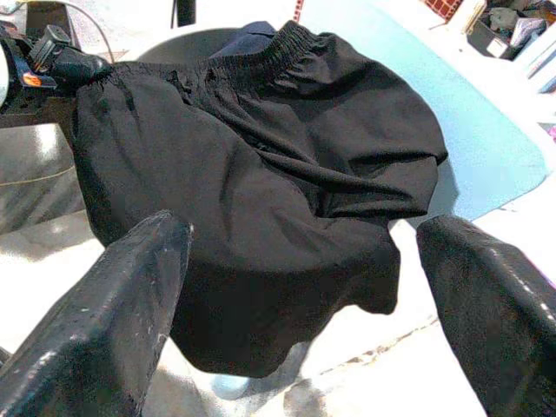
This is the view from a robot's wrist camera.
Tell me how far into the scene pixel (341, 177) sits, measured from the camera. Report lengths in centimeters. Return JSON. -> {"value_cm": 32.7}
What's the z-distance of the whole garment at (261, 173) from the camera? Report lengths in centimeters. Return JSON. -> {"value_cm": 33.1}
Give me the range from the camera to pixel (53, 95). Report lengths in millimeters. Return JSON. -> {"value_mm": 303}
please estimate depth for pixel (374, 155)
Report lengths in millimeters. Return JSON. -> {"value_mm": 352}
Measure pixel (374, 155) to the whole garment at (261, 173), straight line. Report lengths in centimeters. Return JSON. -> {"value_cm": 11.8}
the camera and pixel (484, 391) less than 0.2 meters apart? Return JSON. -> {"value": true}
